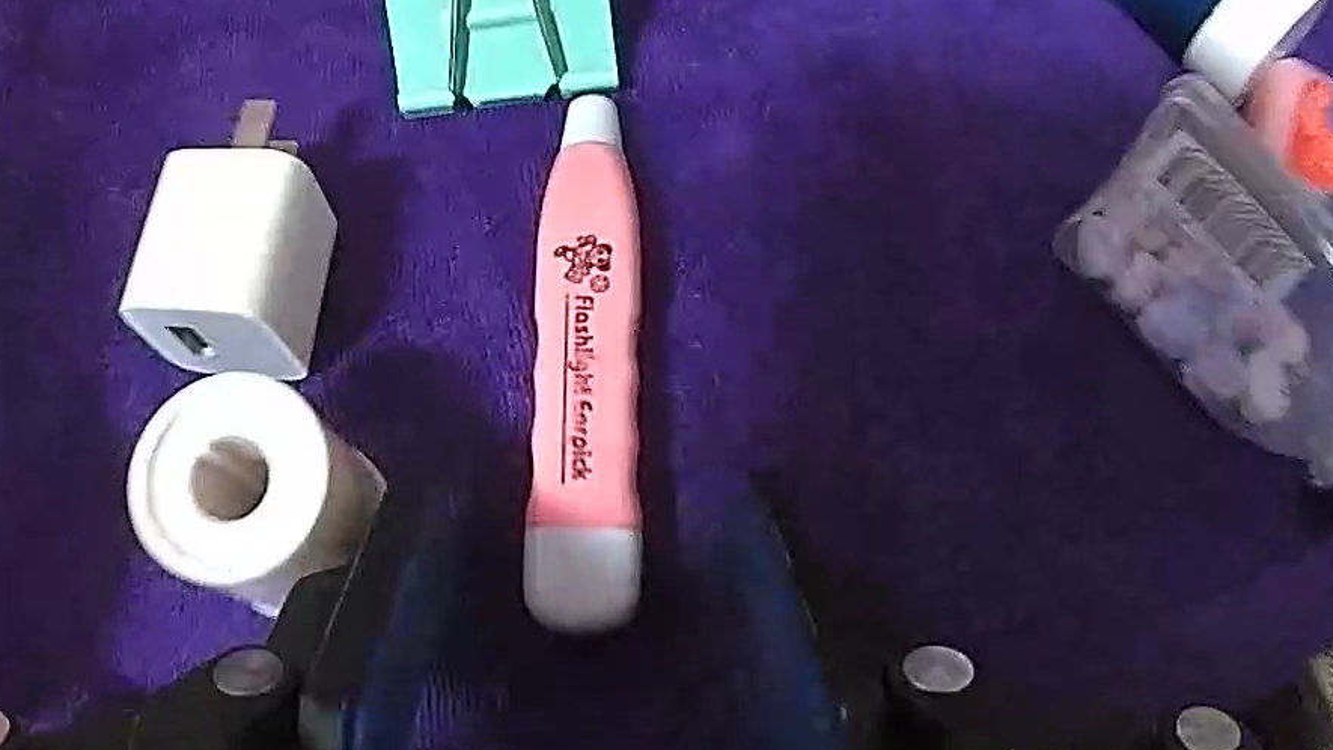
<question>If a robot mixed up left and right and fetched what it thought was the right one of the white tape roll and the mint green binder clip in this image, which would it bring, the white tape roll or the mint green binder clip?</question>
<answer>the white tape roll</answer>
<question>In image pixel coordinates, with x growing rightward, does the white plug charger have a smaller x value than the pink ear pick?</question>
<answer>yes</answer>
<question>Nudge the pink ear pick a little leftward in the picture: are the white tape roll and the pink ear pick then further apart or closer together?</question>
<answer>closer together</answer>
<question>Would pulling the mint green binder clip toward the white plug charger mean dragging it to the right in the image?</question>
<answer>no</answer>
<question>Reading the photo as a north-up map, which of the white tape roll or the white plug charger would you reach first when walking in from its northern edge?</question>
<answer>the white plug charger</answer>
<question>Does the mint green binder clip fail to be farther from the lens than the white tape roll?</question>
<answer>no</answer>
